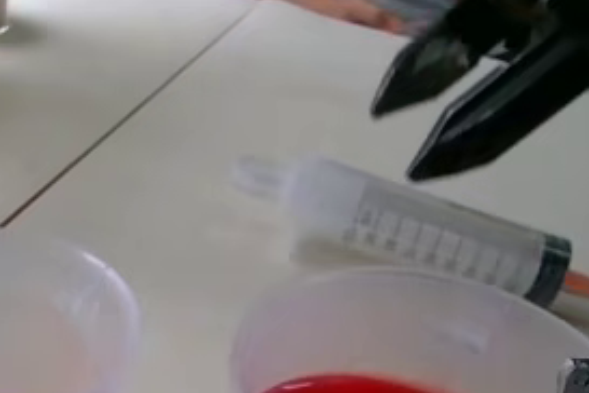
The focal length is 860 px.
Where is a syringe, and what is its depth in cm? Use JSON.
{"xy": [365, 212], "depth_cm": 37.4}
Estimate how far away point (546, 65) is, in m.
0.312
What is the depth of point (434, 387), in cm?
22.1
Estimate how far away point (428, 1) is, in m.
1.011
